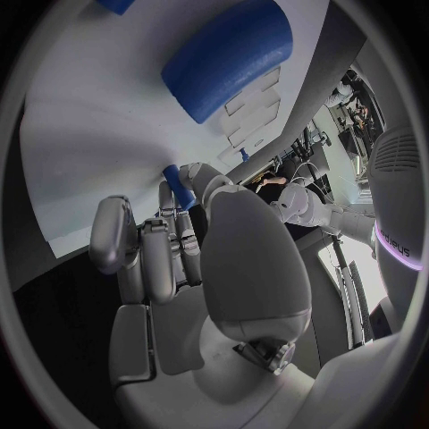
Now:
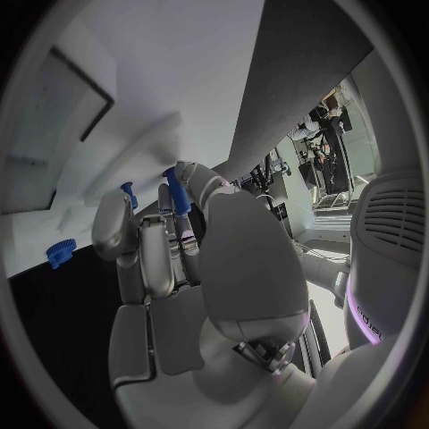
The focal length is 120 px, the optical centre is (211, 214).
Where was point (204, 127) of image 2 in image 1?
[277, 119]
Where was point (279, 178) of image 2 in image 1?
[319, 149]
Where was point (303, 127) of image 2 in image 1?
[336, 92]
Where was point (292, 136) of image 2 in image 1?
[327, 103]
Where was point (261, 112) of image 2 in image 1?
[300, 105]
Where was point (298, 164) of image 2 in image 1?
[337, 132]
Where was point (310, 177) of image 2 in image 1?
[351, 146]
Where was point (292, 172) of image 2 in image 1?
[332, 142]
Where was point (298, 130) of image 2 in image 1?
[332, 96]
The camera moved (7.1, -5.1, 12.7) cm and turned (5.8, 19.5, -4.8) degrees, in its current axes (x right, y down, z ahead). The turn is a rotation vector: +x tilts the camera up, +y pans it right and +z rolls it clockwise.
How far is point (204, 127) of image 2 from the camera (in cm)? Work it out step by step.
Match in image 1: (277, 119)
Lens distortion: too large to triangulate
Depth ≈ 9.6 cm
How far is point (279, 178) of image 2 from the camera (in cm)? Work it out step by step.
Match in image 1: (319, 149)
Lens distortion: too large to triangulate
Depth ≈ 140.4 cm
